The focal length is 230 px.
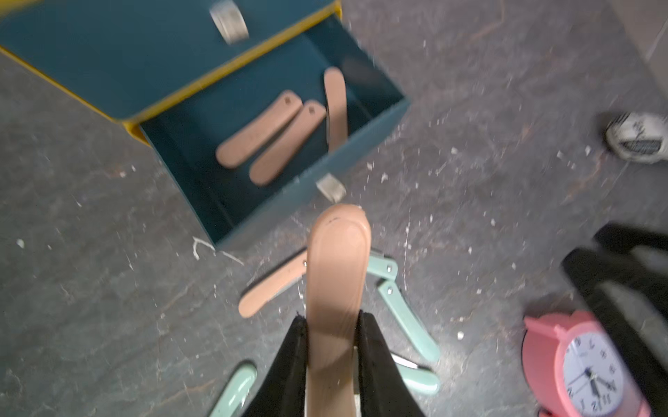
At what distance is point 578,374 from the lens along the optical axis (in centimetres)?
24.5

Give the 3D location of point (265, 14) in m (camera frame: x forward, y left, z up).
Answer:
(0.157, 0.046, 0.117)

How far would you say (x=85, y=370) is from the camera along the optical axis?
25.3 centimetres

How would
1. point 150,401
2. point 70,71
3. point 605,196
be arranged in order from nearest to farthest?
point 70,71 → point 150,401 → point 605,196

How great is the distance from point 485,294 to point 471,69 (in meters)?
0.312

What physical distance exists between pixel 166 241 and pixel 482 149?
43.7 cm

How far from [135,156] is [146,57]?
0.228 metres

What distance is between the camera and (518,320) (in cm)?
28.5

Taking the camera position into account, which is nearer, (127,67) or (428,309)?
(127,67)

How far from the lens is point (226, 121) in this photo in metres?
0.242

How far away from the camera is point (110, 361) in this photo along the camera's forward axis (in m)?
0.256

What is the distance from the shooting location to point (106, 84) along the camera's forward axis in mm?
136

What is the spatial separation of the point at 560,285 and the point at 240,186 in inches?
15.91

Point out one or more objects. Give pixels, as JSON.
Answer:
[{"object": "salmon-pink flat plastic fruit knife", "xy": [338, 259]}]

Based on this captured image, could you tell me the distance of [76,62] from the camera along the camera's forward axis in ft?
0.391

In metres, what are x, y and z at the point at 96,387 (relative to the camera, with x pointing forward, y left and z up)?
(0.250, 0.254, -0.189)

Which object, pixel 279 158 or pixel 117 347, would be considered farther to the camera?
pixel 117 347

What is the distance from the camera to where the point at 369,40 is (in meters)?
0.368
